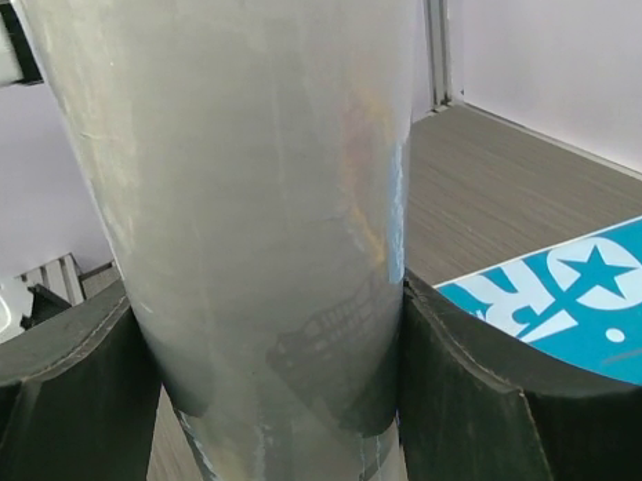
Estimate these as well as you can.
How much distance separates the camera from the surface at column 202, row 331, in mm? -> 90 millimetres
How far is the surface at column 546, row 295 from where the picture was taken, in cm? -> 58.4 centimetres
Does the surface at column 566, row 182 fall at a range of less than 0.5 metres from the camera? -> no
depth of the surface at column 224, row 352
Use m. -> 0.093 metres
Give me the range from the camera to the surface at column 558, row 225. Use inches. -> 27.0 inches
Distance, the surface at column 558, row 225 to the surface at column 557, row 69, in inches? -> 10.3 inches
